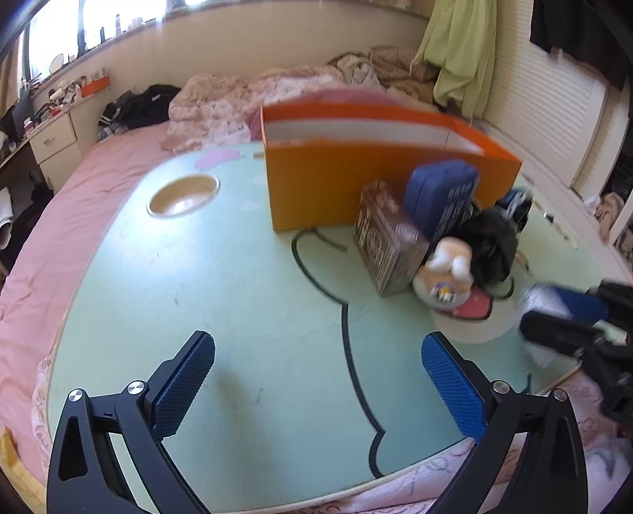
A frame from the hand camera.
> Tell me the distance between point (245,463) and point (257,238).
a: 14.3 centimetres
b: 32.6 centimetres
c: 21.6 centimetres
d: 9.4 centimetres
a
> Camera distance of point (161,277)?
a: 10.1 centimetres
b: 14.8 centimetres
b
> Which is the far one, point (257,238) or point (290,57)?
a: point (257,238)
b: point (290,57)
b
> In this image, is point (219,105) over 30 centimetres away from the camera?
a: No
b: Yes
b
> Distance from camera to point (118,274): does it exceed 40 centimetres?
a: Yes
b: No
b
